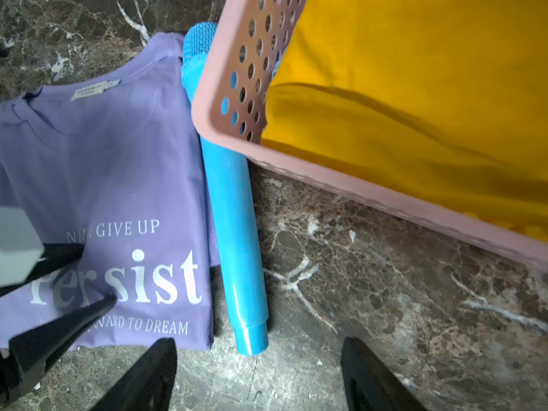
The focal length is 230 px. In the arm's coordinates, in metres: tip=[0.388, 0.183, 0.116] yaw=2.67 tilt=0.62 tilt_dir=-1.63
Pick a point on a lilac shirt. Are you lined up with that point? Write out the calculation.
Lilac shirt: pixel (97, 162)
Going straight down, the gripper lands at: (289, 293)
Gap right in the picture ~ -0.184 m
Gap up in the picture ~ 0.109 m
Picture right, in the arm's axes = (cos(yaw), sin(yaw)) = (cos(2.67), sin(2.67)) = (-0.891, 0.454)
Picture up, in the arm's axes = (-sin(yaw), cos(yaw)) = (-0.454, -0.891)
Move = gap right * picture right + gap up * picture up = -0.184 * (-0.891, 0.454) + 0.109 * (-0.454, -0.891) = (0.114, -0.181) m
Goal = tip + move = (0.388, 0.183) + (0.114, -0.181) = (0.502, 0.002) m
Length of the move = sqrt(0.114**2 + (-0.181)**2) = 0.214 m
Lined up (within 0.02 m)? 0.214 >= 0.02, so no
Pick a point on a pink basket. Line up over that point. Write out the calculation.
Pink basket: pixel (257, 23)
Going straight down, the gripper lands at: (289, 293)
Gap right in the picture ~ -0.006 m
Gap up in the picture ~ 0.155 m
Picture right, in the arm's axes = (cos(yaw), sin(yaw)) = (cos(2.67), sin(2.67)) = (-0.891, 0.454)
Picture up, in the arm's axes = (-sin(yaw), cos(yaw)) = (-0.454, -0.891)
Move = gap right * picture right + gap up * picture up = -0.006 * (-0.891, 0.454) + 0.155 * (-0.454, -0.891) = (-0.065, -0.141) m
Goal = tip + move = (0.388, 0.183) + (-0.065, -0.141) = (0.323, 0.042) m
Length of the move = sqrt((-0.065)**2 + (-0.141)**2) = 0.155 m
Lined up before moving (within 0.02 m)? 0.155 >= 0.02, so no
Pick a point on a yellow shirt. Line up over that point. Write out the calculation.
Yellow shirt: pixel (435, 97)
Going straight down, the gripper lands at: (289, 293)
Gap right in the picture ~ 0.096 m
Gap up in the picture ~ 0.122 m
Picture right, in the arm's axes = (cos(yaw), sin(yaw)) = (cos(2.67), sin(2.67)) = (-0.891, 0.454)
Picture up, in the arm's axes = (-sin(yaw), cos(yaw)) = (-0.454, -0.891)
Move = gap right * picture right + gap up * picture up = 0.096 * (-0.891, 0.454) + 0.122 * (-0.454, -0.891) = (-0.141, -0.065) m
Goal = tip + move = (0.388, 0.183) + (-0.141, -0.065) = (0.247, 0.118) m
Length of the move = sqrt((-0.141)**2 + (-0.065)**2) = 0.155 m
Lined up before moving (within 0.02 m)? 0.155 >= 0.02, so no
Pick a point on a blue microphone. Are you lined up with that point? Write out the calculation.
Blue microphone: pixel (227, 172)
Going straight down, the gripper lands at: (289, 293)
Gap right in the picture ~ -0.038 m
Gap up in the picture ~ 0.085 m
Picture right, in the arm's axes = (cos(yaw), sin(yaw)) = (cos(2.67), sin(2.67)) = (-0.891, 0.454)
Picture up, in the arm's axes = (-sin(yaw), cos(yaw)) = (-0.454, -0.891)
Move = gap right * picture right + gap up * picture up = -0.038 * (-0.891, 0.454) + 0.085 * (-0.454, -0.891) = (-0.005, -0.093) m
Goal = tip + move = (0.388, 0.183) + (-0.005, -0.093) = (0.383, 0.090) m
Length of the move = sqrt((-0.005)**2 + (-0.093)**2) = 0.093 m
Lined up (within 0.02 m)? 0.093 >= 0.02, so no
